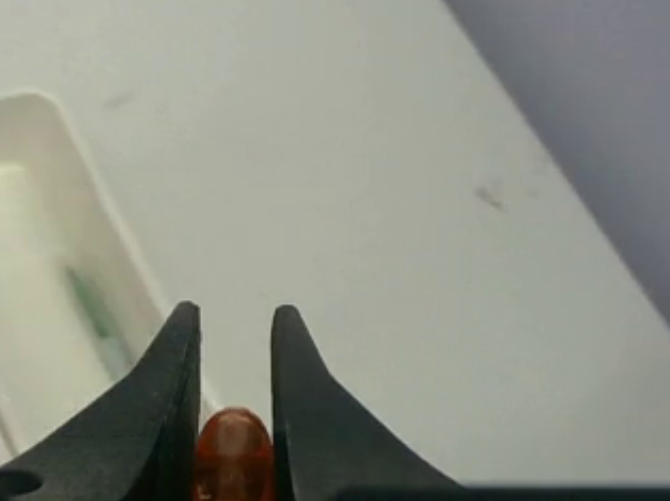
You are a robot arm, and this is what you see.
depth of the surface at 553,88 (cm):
76
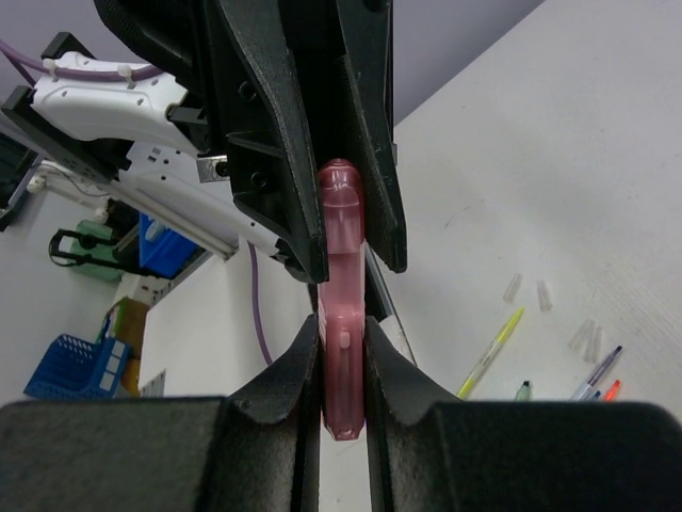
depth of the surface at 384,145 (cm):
10
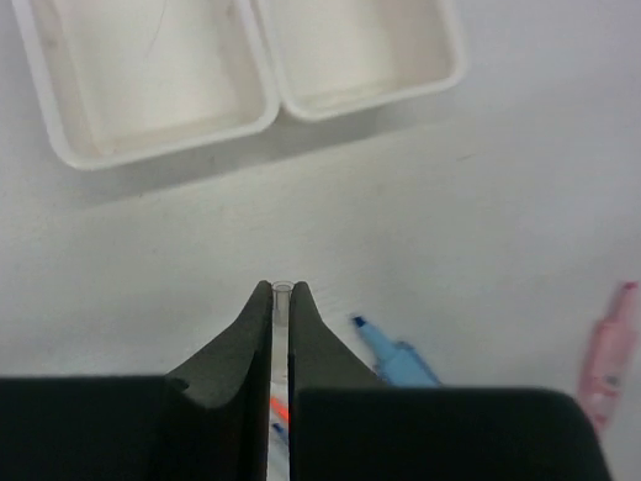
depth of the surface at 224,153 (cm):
28
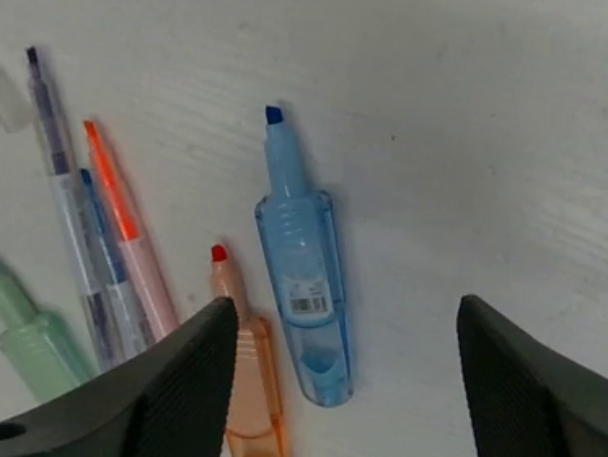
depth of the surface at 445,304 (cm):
23
